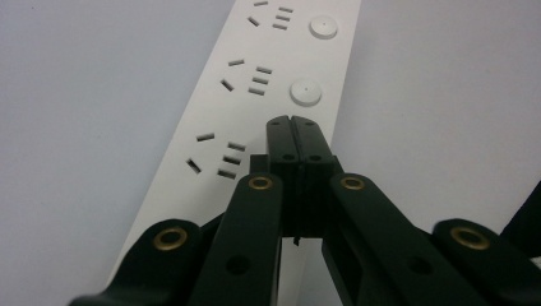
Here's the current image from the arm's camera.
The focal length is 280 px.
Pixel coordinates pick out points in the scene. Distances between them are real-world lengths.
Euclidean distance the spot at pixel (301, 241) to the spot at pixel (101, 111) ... 141 millimetres
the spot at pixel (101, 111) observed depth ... 162 millimetres
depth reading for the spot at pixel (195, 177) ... 116 millimetres
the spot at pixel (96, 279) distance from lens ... 128 millimetres
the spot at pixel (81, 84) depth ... 170 millimetres
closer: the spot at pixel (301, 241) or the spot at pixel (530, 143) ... The spot at pixel (301, 241)
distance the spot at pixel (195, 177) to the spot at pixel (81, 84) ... 114 millimetres
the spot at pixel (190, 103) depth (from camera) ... 131 millimetres
